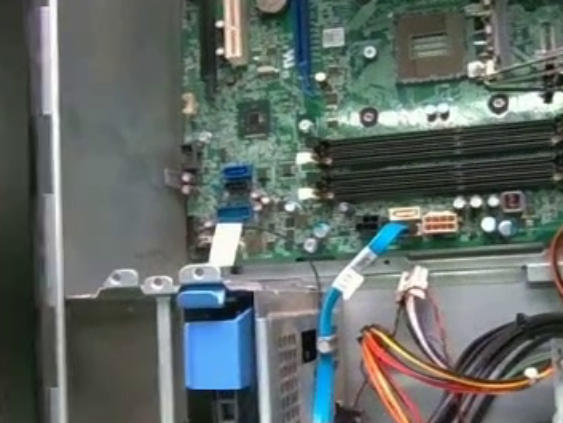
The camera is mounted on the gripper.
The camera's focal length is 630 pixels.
Query: Assess if the spot at (303, 292) is at a larger distance from the camera than the spot at (196, 152). Return JSON.
Result: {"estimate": false}
Query: How far away does the spot at (48, 117) sit from the point where this was shot, in mm? Return JSON.
Result: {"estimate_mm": 271}
Query: how far the spot at (433, 201) from the spot at (196, 152)
(Unit: mm) Return JSON.
Result: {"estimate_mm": 153}
Query: By what amount is the spot at (433, 201) deeper than the spot at (302, 334), in mm? Return JSON.
Result: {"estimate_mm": 63}
Query: Estimate the distance from the camera to the spot at (233, 197). (Unit: mm) Return JSON.
Result: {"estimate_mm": 409}
Query: Find the distance between the spot at (314, 208) and the camera. (Unit: mm) Return JSON.
Result: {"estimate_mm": 390}
